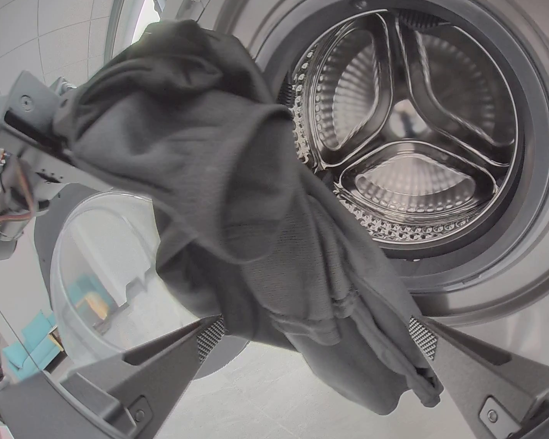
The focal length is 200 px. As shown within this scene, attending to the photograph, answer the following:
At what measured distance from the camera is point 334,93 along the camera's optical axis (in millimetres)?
423

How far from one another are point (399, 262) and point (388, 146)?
28.0 cm

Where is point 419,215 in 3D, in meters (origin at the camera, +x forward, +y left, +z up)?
(0.389, -0.334, 0.009)

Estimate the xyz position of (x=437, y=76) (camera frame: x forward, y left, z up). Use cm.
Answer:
(24.1, -28.8, 27.1)

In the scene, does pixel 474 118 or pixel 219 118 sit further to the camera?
pixel 474 118

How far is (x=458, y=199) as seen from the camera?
0.323 metres

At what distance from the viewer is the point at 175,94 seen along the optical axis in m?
0.072

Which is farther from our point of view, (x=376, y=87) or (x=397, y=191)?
(x=397, y=191)

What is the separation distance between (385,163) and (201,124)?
457 millimetres

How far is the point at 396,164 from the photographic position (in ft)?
1.290

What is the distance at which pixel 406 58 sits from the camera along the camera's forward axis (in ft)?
0.843

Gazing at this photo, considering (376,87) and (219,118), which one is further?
(376,87)

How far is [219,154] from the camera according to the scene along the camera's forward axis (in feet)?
0.187

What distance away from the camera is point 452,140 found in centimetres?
27.7

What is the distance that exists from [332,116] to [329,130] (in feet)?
0.122

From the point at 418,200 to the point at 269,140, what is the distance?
0.468m

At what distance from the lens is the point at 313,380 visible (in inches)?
17.23

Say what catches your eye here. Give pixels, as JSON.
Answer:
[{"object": "dark grey garment", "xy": [225, 176]}]
